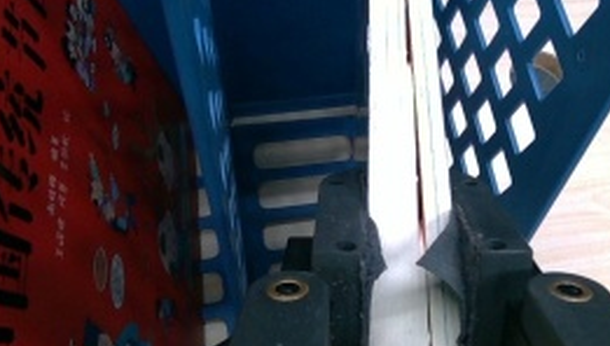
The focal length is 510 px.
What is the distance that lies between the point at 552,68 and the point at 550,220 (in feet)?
0.37

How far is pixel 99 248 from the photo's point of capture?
6.24 inches

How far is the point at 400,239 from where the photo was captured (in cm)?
9.0

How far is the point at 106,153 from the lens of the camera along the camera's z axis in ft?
0.57

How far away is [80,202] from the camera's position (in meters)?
0.15

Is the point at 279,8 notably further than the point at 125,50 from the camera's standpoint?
Yes

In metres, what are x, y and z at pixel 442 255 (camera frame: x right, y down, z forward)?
(0.024, 0.015, 0.087)

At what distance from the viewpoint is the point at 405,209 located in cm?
9.3

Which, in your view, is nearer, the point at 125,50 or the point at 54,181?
the point at 54,181

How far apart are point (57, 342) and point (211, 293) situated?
0.14m

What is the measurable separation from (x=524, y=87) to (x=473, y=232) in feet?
0.22

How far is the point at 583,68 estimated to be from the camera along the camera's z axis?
107mm

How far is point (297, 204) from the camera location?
0.938ft

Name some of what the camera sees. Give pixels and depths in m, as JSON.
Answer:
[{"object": "white book", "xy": [398, 141], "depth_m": 0.101}]

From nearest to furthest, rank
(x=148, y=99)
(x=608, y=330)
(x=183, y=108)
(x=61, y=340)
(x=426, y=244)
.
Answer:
(x=608, y=330) < (x=426, y=244) < (x=61, y=340) < (x=148, y=99) < (x=183, y=108)

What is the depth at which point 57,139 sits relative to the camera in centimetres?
14.4

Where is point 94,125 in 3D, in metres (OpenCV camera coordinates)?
(-0.066, -0.015, 0.168)
